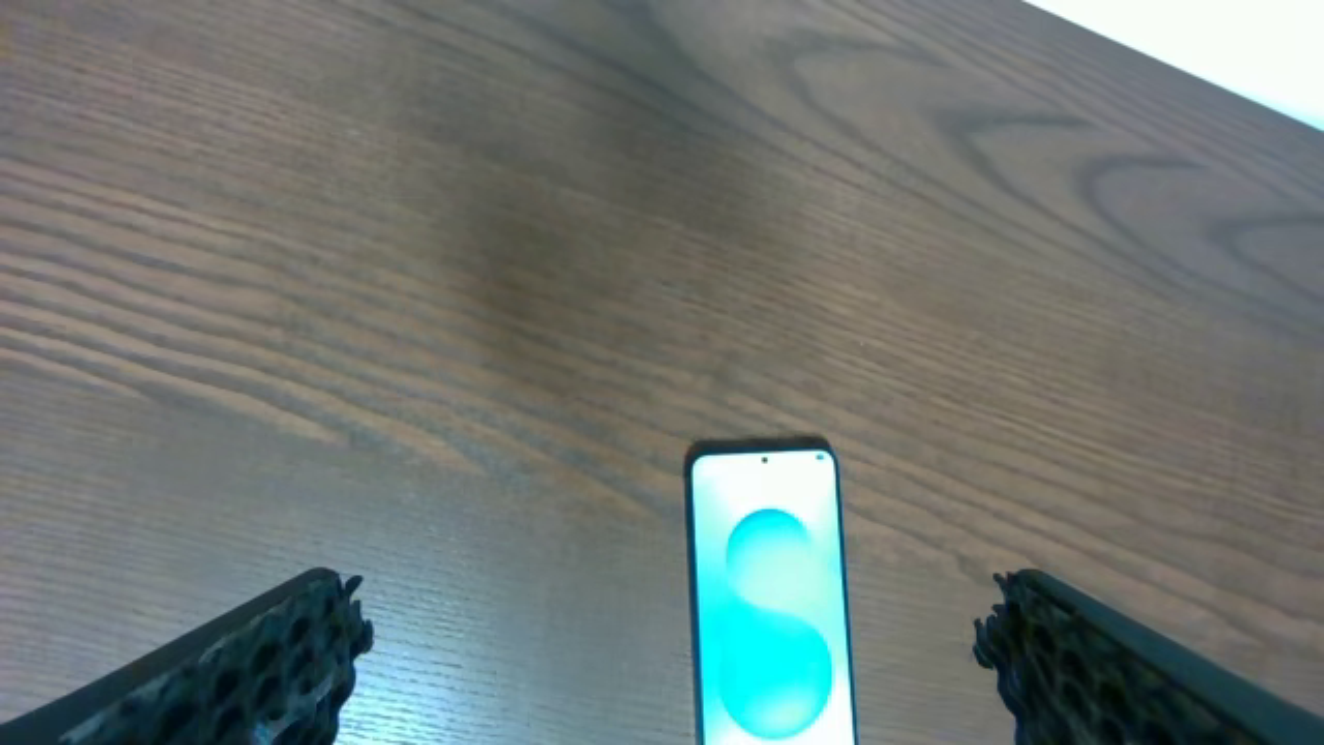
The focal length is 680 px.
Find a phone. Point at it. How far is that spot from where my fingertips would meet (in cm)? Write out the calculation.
Where the fingertips would meet: at (660, 611), depth ≈ 9.5 cm
Phone: at (770, 613), depth ≈ 30.7 cm
Forward = object depth - fingertip depth = 30.7 - 9.5 = 21.2 cm
Right of the fingertips ≈ 4.8 cm
Down from the fingertips ≈ 7.6 cm
Total distance = √(forward² + right² + down²) = √(21.2² + 4.8² + 7.6²) = 23.0 cm
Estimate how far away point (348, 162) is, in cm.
30.0
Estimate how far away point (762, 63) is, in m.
0.361
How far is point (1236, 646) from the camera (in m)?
0.381
